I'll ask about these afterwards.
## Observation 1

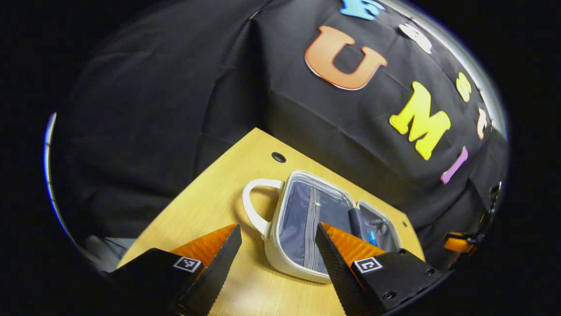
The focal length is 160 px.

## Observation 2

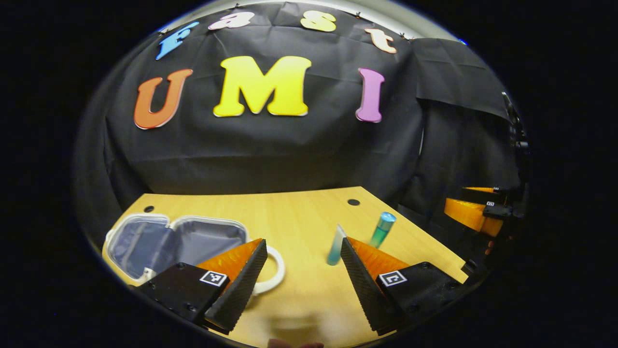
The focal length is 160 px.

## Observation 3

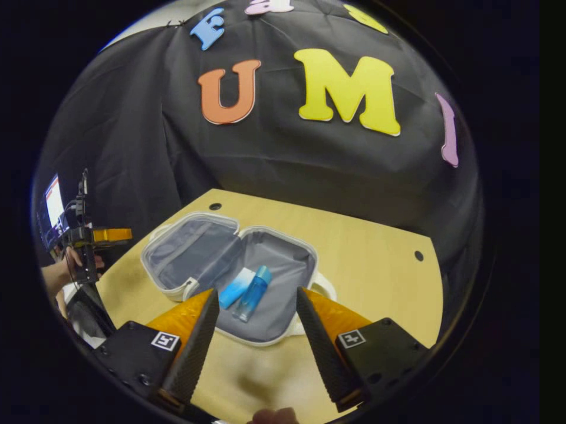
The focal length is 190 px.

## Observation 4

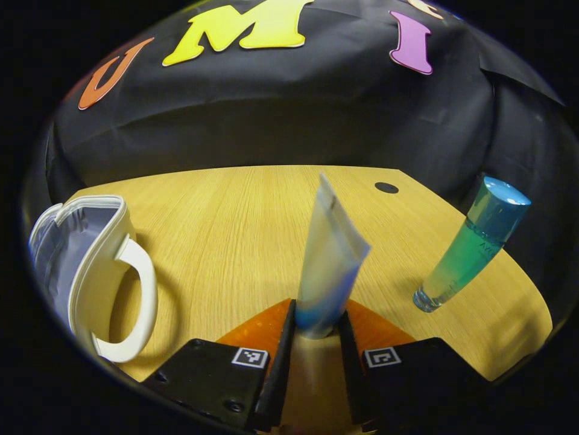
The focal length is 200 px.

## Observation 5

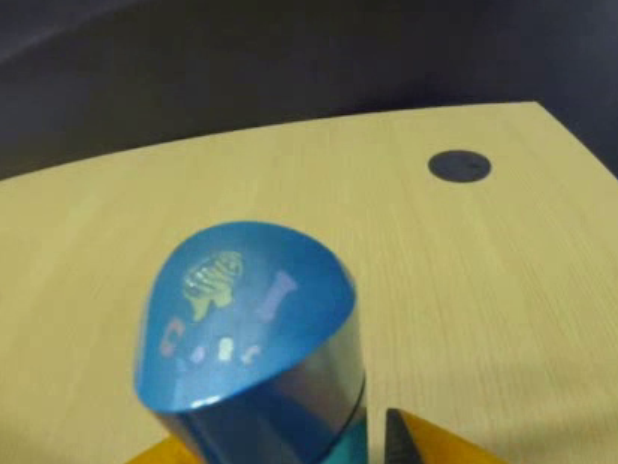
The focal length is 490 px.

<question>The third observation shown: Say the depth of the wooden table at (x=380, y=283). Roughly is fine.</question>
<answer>0.44 metres</answer>
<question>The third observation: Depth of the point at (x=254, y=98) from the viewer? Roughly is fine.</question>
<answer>0.57 metres</answer>
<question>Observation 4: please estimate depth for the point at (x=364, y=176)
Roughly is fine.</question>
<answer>0.38 metres</answer>
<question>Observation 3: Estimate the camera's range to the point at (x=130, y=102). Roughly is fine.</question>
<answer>0.49 metres</answer>
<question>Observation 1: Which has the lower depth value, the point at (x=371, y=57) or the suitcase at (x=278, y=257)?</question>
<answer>the suitcase at (x=278, y=257)</answer>
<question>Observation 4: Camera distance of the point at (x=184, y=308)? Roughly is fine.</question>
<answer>0.13 metres</answer>
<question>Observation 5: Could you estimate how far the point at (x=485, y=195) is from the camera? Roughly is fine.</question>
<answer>0.40 metres</answer>
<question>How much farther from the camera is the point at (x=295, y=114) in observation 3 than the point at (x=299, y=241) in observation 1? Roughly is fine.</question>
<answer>0.40 metres</answer>
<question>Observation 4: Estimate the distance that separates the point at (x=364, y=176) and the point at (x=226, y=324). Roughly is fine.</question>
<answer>0.39 metres</answer>
